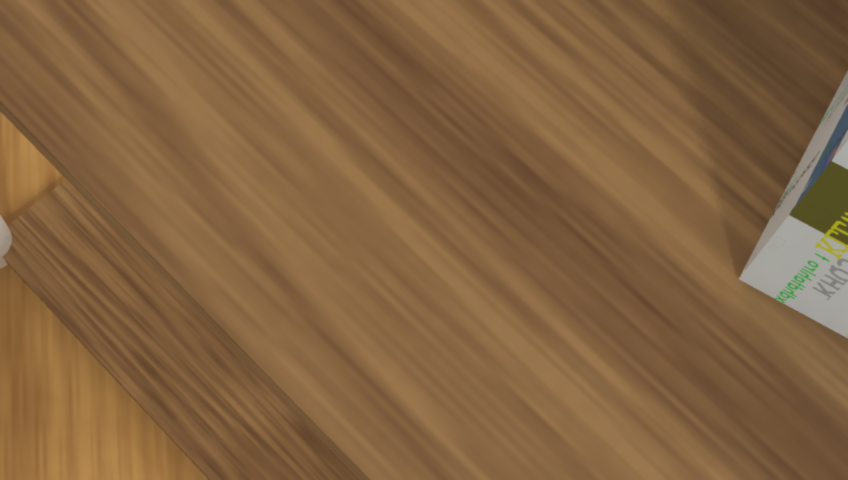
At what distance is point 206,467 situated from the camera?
465 millimetres

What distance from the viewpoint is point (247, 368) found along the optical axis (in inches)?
18.92

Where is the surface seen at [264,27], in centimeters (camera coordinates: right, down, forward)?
(-2.9, -3.9, 22.5)

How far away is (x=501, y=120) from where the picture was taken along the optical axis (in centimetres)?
22.0

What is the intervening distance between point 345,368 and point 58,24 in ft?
0.273

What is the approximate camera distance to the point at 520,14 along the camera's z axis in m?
0.229

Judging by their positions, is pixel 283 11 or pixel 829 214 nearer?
pixel 829 214

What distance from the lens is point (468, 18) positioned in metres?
0.228

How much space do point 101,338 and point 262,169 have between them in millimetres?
290

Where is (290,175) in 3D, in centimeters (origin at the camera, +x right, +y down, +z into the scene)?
(-2.3, -1.1, 21.4)

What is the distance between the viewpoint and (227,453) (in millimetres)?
467

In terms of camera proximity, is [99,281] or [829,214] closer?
[829,214]

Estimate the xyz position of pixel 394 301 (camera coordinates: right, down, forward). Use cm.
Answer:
(-0.5, 1.0, 20.6)

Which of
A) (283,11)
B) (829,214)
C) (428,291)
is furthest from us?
(283,11)

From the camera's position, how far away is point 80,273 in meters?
0.492

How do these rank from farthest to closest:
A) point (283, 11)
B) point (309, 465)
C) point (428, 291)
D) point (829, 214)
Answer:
point (309, 465), point (283, 11), point (428, 291), point (829, 214)

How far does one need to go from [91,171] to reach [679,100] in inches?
4.13

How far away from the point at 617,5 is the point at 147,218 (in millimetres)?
95

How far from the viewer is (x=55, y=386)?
0.483 meters

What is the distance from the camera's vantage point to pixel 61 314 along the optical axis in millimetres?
485

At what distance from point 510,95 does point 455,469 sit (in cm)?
6.9

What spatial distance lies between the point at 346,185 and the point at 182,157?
29mm

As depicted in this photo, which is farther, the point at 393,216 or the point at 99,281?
the point at 99,281
